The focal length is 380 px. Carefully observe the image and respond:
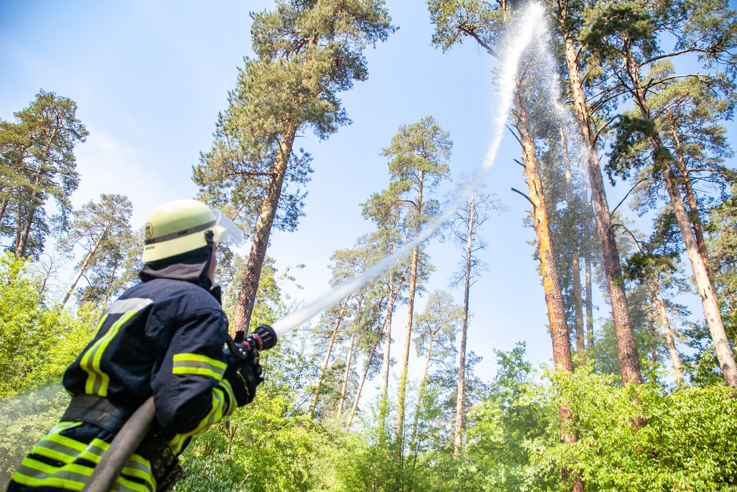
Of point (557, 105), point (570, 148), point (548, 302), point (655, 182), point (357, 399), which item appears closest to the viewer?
point (548, 302)

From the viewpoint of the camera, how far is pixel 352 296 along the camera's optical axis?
32781 millimetres

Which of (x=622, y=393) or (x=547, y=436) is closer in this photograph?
(x=622, y=393)

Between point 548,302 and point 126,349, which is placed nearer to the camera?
point 126,349

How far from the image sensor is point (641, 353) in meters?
23.2

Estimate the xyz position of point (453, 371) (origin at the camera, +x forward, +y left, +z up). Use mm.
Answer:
(33906, -7558, -11145)

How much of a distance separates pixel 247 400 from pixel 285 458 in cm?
986

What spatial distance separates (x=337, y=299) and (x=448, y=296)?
33047 mm

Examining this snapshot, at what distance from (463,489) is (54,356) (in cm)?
1612

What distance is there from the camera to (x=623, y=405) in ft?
23.4

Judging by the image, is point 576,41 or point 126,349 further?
point 576,41

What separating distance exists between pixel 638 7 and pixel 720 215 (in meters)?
9.19

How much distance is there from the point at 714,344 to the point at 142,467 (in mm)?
12626

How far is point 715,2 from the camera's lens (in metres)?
12.1

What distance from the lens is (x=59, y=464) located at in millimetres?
1382

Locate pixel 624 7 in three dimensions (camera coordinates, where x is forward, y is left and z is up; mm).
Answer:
(11180, -7510, 7003)

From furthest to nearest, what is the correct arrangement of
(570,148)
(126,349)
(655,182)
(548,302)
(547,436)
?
(570,148) → (655,182) → (547,436) → (548,302) → (126,349)

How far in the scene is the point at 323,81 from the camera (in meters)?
12.9

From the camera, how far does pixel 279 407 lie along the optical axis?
404 inches

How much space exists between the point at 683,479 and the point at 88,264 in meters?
37.4

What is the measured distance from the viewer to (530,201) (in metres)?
11.2

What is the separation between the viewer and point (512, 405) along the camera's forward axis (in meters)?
12.3

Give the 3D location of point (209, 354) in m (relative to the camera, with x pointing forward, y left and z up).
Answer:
(1.57, 0.65, -0.45)
